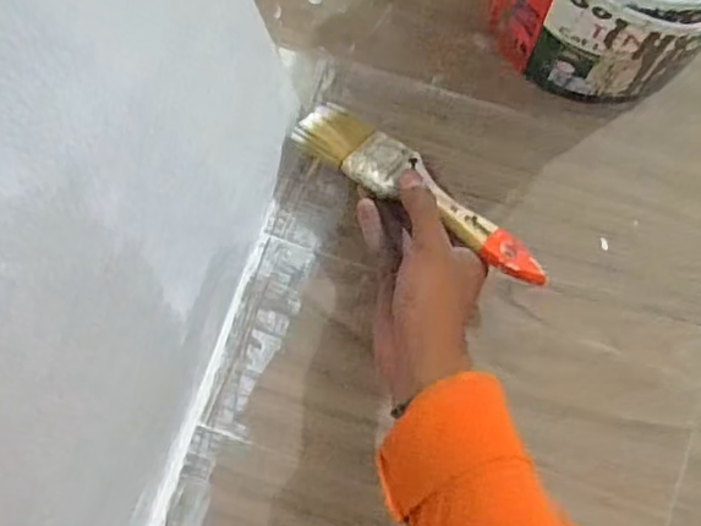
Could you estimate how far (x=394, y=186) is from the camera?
1.724 feet

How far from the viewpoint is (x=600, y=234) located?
561mm

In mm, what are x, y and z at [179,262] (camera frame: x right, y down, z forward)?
(-98, 0, 439)

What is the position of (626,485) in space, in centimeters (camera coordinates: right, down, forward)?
(19.8, 15.9, 52.8)

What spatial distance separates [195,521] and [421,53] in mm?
389

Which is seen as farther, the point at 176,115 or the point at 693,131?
the point at 693,131

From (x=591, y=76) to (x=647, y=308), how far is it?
17.5 centimetres

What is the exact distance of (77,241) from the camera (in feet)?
1.05

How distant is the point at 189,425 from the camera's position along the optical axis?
1.825ft

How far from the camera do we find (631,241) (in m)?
0.56

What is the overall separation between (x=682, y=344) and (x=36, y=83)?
1.509ft

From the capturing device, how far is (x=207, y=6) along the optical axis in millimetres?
356

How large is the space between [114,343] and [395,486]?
0.585ft

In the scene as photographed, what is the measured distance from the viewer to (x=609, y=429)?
0.53m

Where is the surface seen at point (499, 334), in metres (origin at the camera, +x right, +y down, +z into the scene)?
(0.109, 0.052, 0.546)

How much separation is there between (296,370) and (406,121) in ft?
0.69

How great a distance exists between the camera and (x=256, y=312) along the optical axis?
570 millimetres

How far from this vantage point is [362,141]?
0.54 metres

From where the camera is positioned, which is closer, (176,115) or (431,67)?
(176,115)

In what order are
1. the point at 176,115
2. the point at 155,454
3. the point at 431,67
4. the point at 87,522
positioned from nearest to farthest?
the point at 176,115
the point at 87,522
the point at 155,454
the point at 431,67

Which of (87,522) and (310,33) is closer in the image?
(87,522)

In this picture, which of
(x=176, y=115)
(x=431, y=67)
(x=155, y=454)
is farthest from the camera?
(x=431, y=67)

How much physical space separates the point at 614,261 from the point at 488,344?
0.12 m
